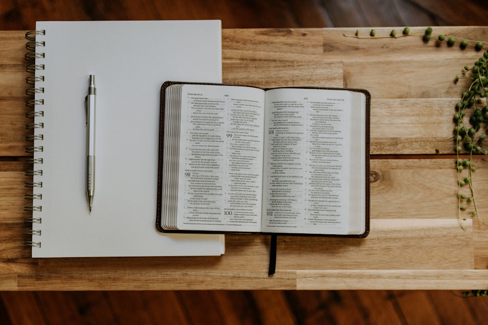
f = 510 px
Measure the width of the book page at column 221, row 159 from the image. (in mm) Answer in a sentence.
Measured across, the book page at column 221, row 159 comes to 88 millimeters.
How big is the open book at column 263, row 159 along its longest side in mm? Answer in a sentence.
The length of the open book at column 263, row 159 is about 226 millimeters.
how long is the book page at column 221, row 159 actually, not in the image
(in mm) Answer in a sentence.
Lengthwise, the book page at column 221, row 159 comes in at around 156 millimeters.
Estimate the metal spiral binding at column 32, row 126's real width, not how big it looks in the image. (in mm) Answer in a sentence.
The breadth of the metal spiral binding at column 32, row 126 is about 19 millimeters.
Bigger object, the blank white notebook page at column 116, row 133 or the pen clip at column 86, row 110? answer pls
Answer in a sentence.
Of the blank white notebook page at column 116, row 133 and the pen clip at column 86, row 110, the one you would call bigger is the blank white notebook page.
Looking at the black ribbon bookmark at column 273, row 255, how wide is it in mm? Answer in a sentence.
To grasp the black ribbon bookmark at column 273, row 255, the gripper must open about 7 millimeters.
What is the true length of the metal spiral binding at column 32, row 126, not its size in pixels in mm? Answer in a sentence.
Measured along its longest side, the metal spiral binding at column 32, row 126 is about 235 millimeters.
